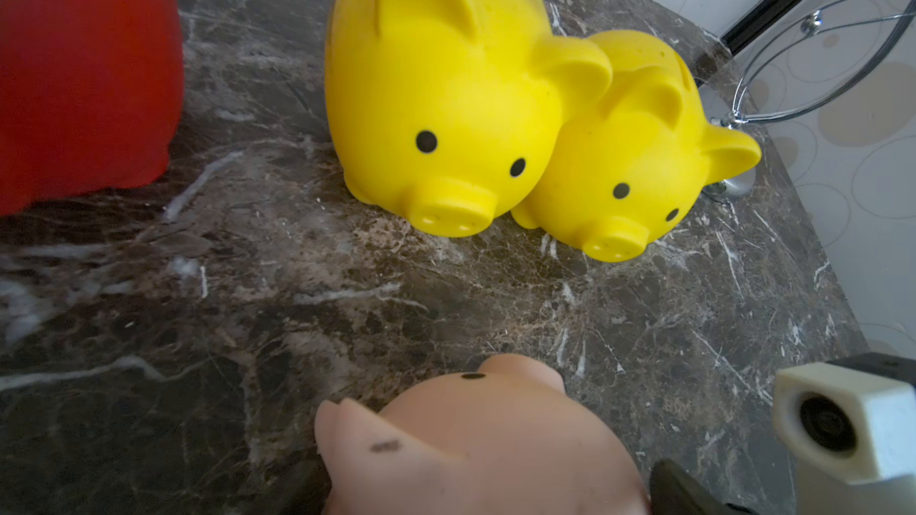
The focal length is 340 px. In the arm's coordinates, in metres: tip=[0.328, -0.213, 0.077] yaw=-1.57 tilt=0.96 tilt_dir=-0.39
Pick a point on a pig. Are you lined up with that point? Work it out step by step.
Pig: pixel (455, 85)
Where the gripper would land if lowered vertically: (483, 479)
Gap right in the picture ≈ -0.022 m
Gap up in the picture ≈ 0.108 m
Picture right, in the arm's axes = (cos(yaw), sin(yaw)) = (cos(-1.57), sin(-1.57)) = (0.001, -1.000)
Picture up, in the arm's axes = (-sin(yaw), cos(yaw)) = (1.000, 0.001)
Move = gap right × picture right + gap up × picture up = -0.022 × (0.001, -1.000) + 0.108 × (1.000, 0.001) = (0.108, 0.022) m
Target = tip + move = (0.328, -0.213) + (0.108, 0.022) = (0.436, -0.191) m
Length of the move = √(0.108² + 0.022²) = 0.110 m
Lined up (within 0.02 m)? 0.110 ≥ 0.02, so no
